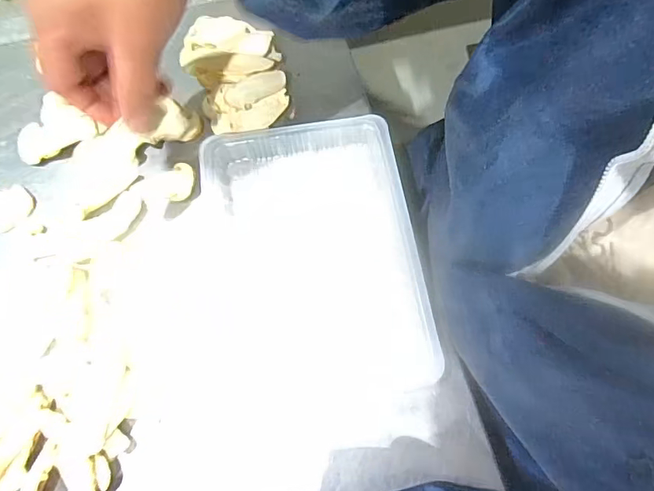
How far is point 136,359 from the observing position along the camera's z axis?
314 mm

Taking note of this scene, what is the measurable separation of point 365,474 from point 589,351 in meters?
0.172

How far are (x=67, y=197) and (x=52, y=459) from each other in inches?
7.30

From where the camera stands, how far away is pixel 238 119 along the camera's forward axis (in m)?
0.366

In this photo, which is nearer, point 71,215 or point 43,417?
point 43,417

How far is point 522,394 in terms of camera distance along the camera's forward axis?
8.44 inches

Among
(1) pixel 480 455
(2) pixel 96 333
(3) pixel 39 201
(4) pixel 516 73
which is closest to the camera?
(4) pixel 516 73

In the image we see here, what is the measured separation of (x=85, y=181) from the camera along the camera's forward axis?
0.356 m

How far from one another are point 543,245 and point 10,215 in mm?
377

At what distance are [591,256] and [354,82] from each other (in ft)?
0.911

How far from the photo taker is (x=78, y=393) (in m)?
0.304

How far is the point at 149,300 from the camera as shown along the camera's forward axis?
33.2cm

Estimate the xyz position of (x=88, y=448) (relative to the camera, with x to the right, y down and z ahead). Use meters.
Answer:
(-0.146, 0.125, 0.285)

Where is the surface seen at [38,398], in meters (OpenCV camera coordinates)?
(-0.186, 0.099, 0.303)

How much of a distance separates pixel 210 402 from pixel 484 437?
0.185 meters

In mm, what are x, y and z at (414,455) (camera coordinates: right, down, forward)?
(58, 138, 286)

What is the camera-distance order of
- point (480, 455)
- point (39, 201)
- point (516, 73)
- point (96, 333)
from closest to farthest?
point (516, 73)
point (480, 455)
point (96, 333)
point (39, 201)

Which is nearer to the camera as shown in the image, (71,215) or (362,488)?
(362,488)

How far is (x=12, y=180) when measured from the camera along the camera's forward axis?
367mm

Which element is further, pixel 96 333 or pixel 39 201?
pixel 39 201

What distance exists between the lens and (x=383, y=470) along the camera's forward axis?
28.5 cm

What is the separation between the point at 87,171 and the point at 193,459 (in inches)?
8.98

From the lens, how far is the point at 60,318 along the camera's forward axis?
1.057ft
